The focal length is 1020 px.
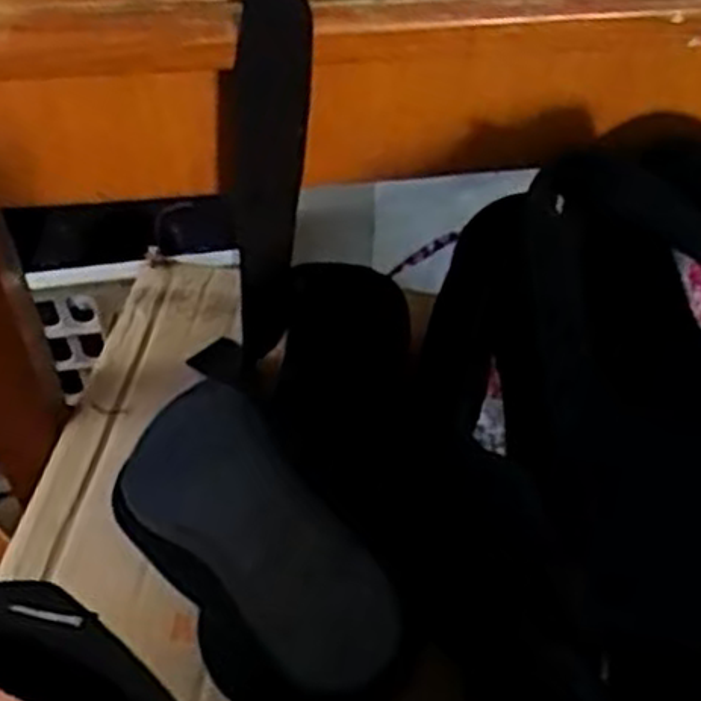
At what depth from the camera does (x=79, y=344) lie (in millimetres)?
810

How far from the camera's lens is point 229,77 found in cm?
44.5

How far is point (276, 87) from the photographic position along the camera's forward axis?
0.446 meters

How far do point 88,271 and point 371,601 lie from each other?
1.296ft

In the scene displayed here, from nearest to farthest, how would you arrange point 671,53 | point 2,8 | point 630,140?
point 2,8, point 671,53, point 630,140

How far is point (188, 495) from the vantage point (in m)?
0.520

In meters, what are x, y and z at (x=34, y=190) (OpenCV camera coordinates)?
(-0.155, -0.079, 0.508)

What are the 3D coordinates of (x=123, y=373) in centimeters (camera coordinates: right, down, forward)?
(-14.4, 1.4, 66.0)

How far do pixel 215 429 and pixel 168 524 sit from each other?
0.055 meters

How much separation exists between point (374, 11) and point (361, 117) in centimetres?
6.0

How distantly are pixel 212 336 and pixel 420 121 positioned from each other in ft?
0.799

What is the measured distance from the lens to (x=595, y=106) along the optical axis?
0.499m

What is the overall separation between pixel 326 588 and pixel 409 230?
28.98 inches

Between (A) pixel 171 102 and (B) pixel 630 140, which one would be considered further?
(B) pixel 630 140

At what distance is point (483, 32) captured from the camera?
0.436 m

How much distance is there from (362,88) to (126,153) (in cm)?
11.9

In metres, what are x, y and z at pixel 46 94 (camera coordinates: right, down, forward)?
(-0.135, -0.114, 0.456)

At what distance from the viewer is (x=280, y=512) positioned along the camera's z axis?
476mm

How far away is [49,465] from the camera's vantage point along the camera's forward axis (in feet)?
2.114

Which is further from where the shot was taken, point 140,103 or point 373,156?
point 373,156

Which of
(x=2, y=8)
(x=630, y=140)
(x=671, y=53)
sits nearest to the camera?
(x=2, y=8)

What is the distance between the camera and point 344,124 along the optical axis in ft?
1.580
